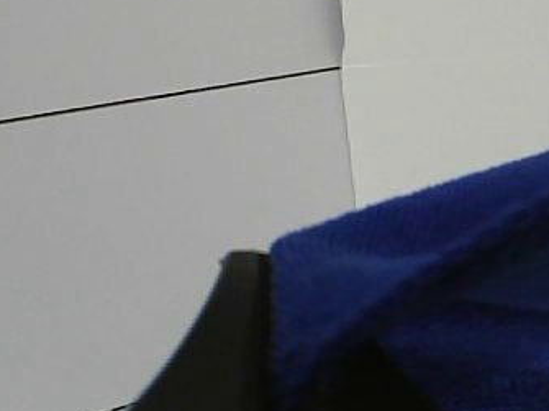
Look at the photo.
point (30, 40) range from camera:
97.6 cm
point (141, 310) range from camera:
106.9 cm
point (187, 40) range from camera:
105.2 cm
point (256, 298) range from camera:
10.2 cm
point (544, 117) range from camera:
80.7 cm
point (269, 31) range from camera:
109.2 cm
